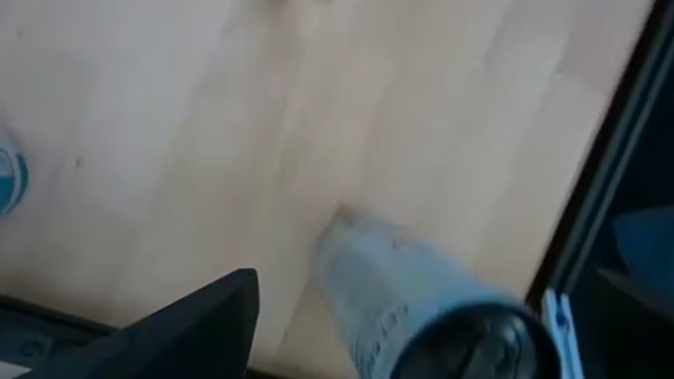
the spot at [186, 84] vs the spot at [71, 376] nearer - the spot at [71, 376]
the spot at [367, 315] vs the spot at [352, 116] nearer - the spot at [367, 315]
the spot at [134, 288] vs the spot at [548, 192] nearer - the spot at [134, 288]
the spot at [282, 309] observed depth - 28.2 cm
the spot at [548, 192] distance from the spot at [71, 376] - 29.8 cm
